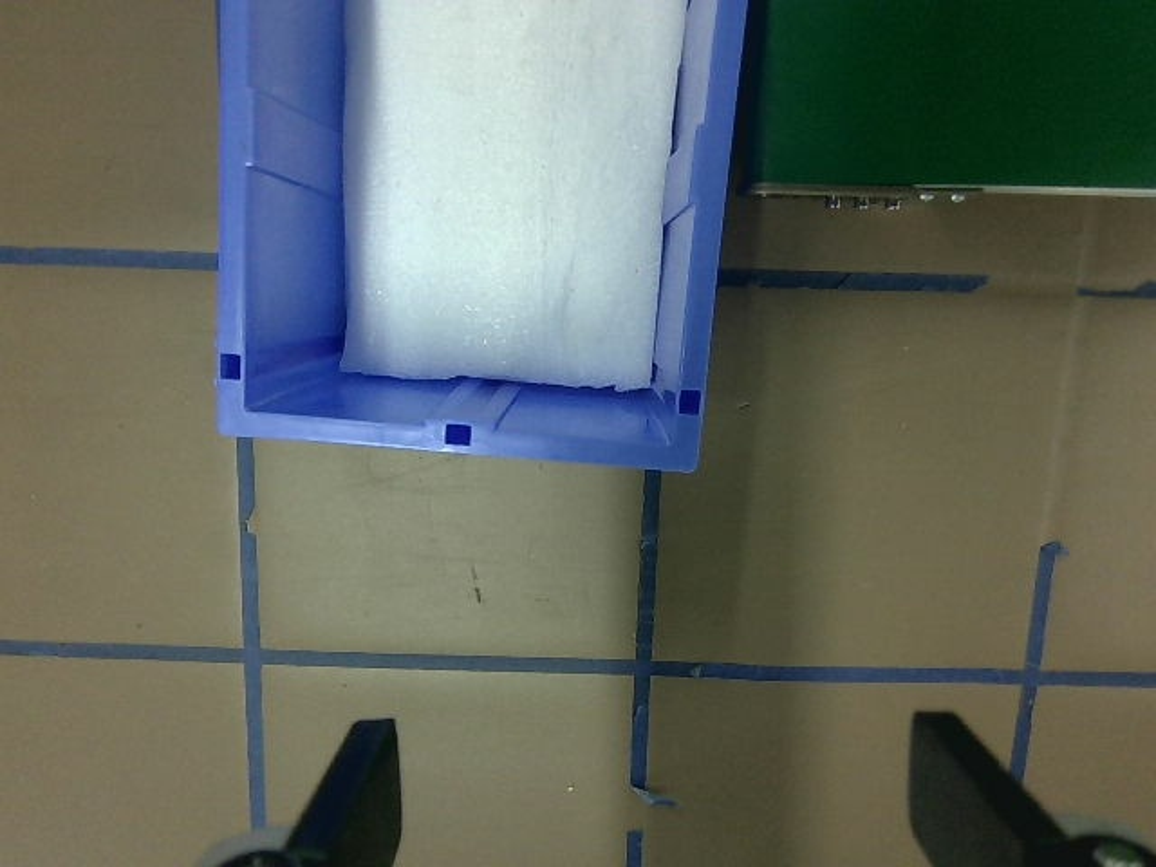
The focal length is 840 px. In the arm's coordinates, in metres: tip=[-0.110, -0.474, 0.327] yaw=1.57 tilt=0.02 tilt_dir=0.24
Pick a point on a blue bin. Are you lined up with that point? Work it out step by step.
Blue bin: at (282, 389)
Going straight down, the gripper lands at: (604, 455)
Error right in the picture ≈ -0.149 m
Error up in the picture ≈ 0.050 m
Picture right, in the arm's axes = (cos(yaw), sin(yaw)) = (cos(1.57), sin(1.57)) = (0.001, 1.000)
Picture up, in the arm's axes = (-sin(yaw), cos(yaw)) = (-1.000, 0.001)
Move = error right · picture right + error up · picture up = -0.149 · (0.001, 1.000) + 0.050 · (-1.000, 0.001) = (-0.050, -0.149) m
Target = tip + move = (-0.110, -0.474) + (-0.050, -0.149) = (-0.160, -0.623) m
Distance to move = √((-0.050)² + (-0.149)²) = 0.157 m
Lined up (within 0.02 m)? 0.157 ≥ 0.02, so no
